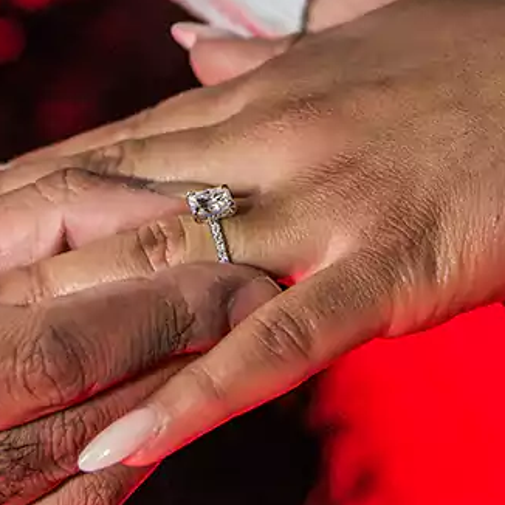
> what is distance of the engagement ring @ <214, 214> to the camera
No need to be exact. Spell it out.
Four hundred forty-five millimetres
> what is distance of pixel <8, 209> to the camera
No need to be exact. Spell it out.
Four hundred thirty-nine millimetres
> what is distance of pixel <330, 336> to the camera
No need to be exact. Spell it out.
Four hundred thirty-four millimetres
